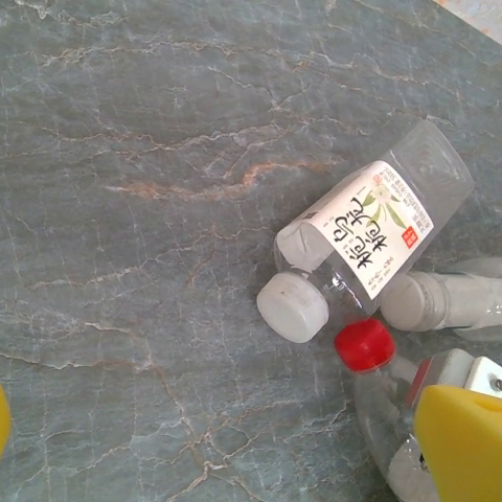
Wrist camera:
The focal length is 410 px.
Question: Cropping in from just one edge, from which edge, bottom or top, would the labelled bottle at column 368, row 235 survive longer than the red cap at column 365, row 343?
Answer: Bottom.

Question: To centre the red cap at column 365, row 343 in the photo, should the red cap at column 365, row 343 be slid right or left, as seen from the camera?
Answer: Left.

